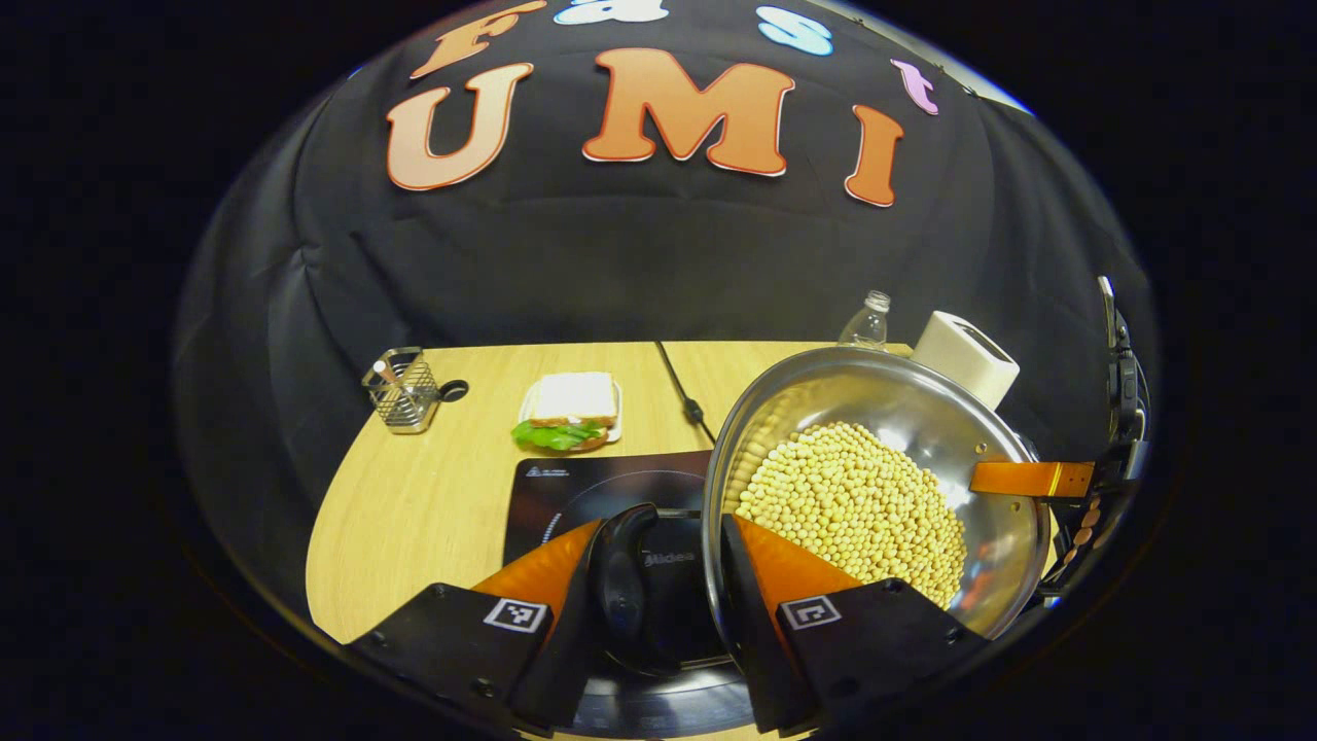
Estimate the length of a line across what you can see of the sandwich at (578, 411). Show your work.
Actual size ~ 11.4 cm
Edges: (527, 413), (618, 410)
Apparent size = sqrt((618 - 527)**2 + (413 - 410)**2) = 91 px
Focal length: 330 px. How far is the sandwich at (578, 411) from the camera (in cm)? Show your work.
Distance from the camera = focal length * actual size / apparent size = 330 * 11.4 / 91 = 41.3 cm
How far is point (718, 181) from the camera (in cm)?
43.8
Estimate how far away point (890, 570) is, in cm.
11.5
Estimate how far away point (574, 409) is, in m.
0.40
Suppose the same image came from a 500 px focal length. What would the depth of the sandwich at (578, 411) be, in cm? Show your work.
Distance from the camera = focal length * actual size / apparent size = 500 * 11.4 / 91 = 62.6 cm
